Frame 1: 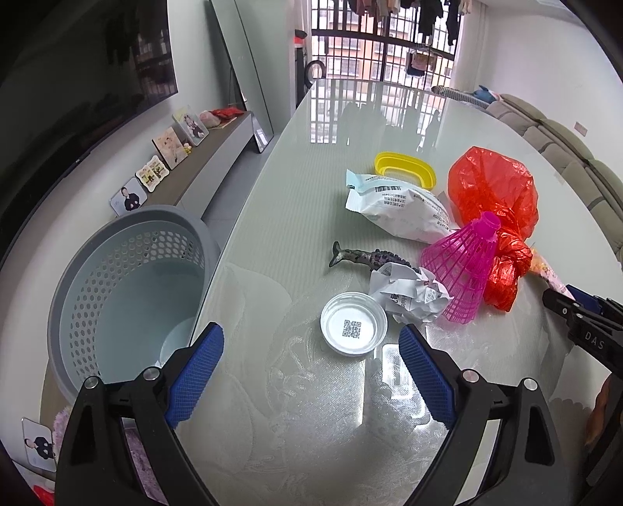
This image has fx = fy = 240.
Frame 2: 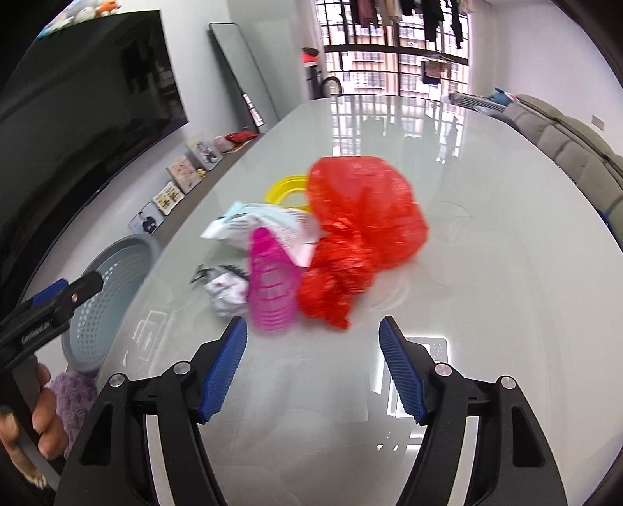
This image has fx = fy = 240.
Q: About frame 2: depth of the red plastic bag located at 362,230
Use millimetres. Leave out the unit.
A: 166
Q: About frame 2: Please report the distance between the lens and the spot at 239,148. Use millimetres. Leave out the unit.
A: 1435
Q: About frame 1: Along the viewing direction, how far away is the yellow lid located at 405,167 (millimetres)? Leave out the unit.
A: 257
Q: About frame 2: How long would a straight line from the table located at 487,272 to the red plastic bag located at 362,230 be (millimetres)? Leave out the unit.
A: 135
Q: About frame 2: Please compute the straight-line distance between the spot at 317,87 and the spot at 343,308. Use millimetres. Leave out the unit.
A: 3161
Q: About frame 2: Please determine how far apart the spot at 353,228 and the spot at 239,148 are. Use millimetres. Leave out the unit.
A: 1571
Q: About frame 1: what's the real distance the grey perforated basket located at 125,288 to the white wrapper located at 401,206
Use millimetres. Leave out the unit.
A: 391
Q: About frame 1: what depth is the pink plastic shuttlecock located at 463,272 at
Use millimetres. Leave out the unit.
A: 127
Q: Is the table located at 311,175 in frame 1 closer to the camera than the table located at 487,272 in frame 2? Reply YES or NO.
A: NO
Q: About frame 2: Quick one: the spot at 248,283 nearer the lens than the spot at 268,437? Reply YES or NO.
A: NO
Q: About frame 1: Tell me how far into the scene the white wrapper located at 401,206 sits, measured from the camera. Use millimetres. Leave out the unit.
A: 168
